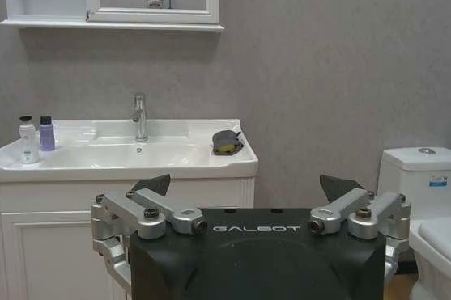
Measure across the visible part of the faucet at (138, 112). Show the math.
Real span ≈ 19.4 cm
Edge pixels: (137, 93), (140, 141)
Span in pixels = √((140 - 137)² + (141 - 93)²) = 48 px
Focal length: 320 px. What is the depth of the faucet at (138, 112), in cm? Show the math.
Depth = focal length · real span / span in pixels = 320 · 19.4 / 48 = 129.3 cm
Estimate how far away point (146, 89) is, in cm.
132.1
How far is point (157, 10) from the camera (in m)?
1.17
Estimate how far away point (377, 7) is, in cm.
136.3
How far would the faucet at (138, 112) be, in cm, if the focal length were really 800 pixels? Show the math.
Depth = focal length · real span / span in pixels = 800 · 19.4 / 48 = 323.3 cm
